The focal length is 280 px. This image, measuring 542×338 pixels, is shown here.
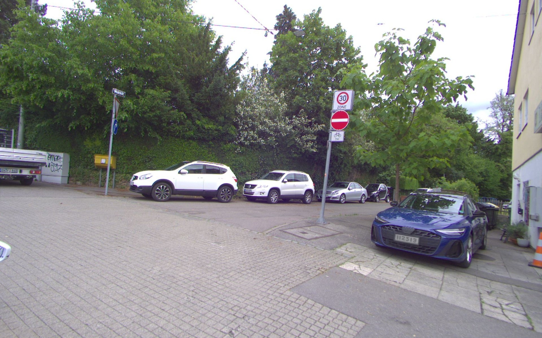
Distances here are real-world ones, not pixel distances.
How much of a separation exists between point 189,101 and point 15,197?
7.29 meters

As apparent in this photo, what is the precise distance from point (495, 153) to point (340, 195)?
41.0 metres

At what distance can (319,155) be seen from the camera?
17339mm

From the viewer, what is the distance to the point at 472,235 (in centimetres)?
579

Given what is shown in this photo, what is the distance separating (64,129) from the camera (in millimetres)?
13347

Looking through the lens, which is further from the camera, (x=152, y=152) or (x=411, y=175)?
(x=152, y=152)

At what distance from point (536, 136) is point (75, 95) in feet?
53.7

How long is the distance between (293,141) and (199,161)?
548 cm

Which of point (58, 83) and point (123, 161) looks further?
point (123, 161)

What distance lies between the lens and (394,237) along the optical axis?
18.1 ft

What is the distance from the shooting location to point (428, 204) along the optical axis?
7.91 meters

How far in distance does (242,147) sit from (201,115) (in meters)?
2.65

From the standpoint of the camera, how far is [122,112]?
43.1 feet

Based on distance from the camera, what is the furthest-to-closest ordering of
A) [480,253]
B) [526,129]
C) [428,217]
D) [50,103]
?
[50,103], [526,129], [480,253], [428,217]

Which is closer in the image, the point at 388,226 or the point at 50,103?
the point at 388,226

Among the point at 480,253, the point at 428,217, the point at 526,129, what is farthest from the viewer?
the point at 526,129

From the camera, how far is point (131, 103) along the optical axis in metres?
11.4

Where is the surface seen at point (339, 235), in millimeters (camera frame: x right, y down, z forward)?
(1766, 1485, 7276)

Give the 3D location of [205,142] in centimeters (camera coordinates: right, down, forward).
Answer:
(-336, -166, 1399)

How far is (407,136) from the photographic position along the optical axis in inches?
369

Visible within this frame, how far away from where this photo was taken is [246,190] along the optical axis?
1336 centimetres

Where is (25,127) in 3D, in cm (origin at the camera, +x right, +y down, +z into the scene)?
(-1222, -235, 1382)

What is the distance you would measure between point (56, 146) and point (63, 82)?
3662mm
